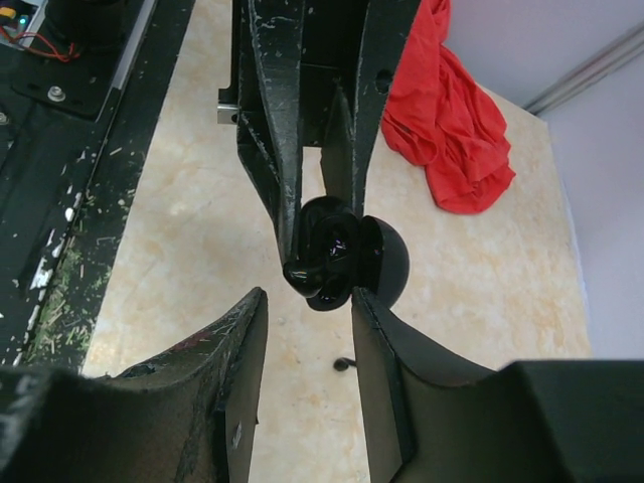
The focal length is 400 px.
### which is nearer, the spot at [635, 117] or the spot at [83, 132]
The spot at [83, 132] sits closer.

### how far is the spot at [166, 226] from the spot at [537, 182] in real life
Looks like 65.8 cm.

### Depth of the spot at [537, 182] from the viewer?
I'd say 72.6 cm.

